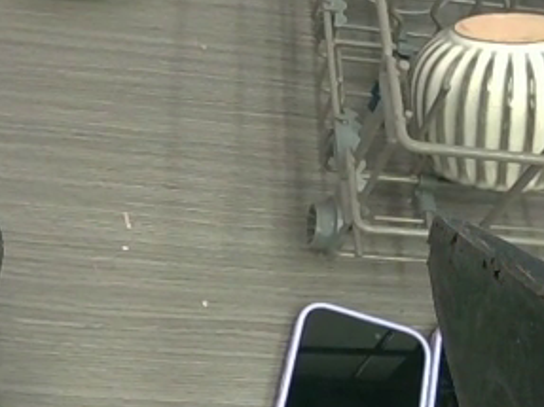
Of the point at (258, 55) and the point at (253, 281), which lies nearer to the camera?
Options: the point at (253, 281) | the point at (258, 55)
the point at (253, 281)
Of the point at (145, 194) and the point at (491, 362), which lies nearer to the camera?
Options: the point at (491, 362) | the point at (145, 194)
the point at (491, 362)
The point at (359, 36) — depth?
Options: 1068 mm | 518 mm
518 mm
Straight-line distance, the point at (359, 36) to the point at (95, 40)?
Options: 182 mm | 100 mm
182 mm
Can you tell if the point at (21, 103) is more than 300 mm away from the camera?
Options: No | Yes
Yes
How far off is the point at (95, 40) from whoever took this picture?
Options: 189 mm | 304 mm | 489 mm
489 mm
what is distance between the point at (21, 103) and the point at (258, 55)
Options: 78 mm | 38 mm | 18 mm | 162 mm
162 mm
